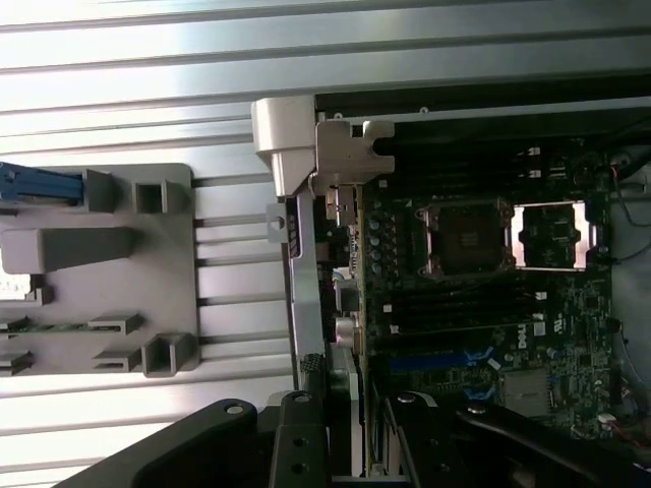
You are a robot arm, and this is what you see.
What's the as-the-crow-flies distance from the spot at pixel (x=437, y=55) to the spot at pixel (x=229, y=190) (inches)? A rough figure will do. around 10 in
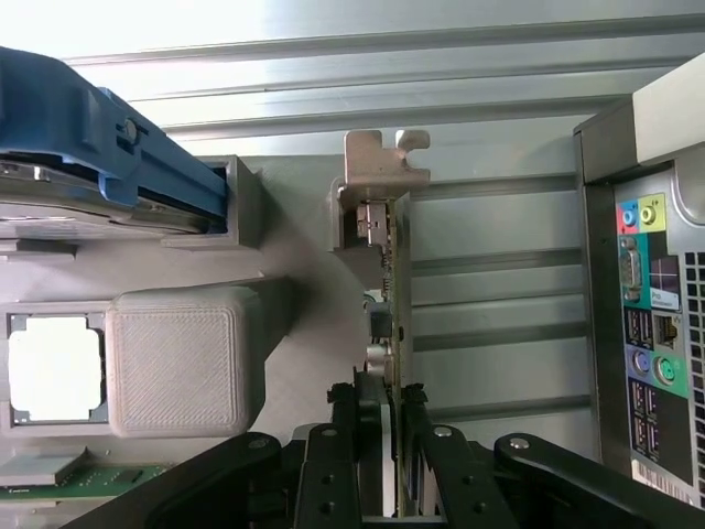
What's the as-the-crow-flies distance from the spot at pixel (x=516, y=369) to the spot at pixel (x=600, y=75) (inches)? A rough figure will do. around 6 in
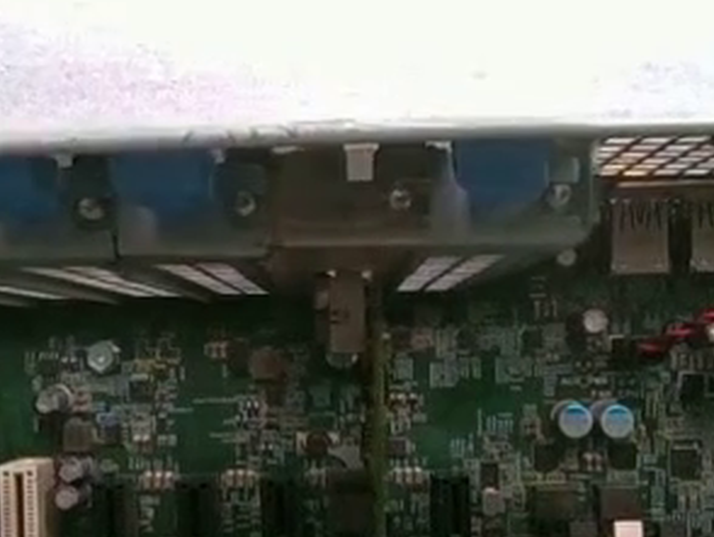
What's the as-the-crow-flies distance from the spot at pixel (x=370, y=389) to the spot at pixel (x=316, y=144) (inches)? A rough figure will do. around 6 in
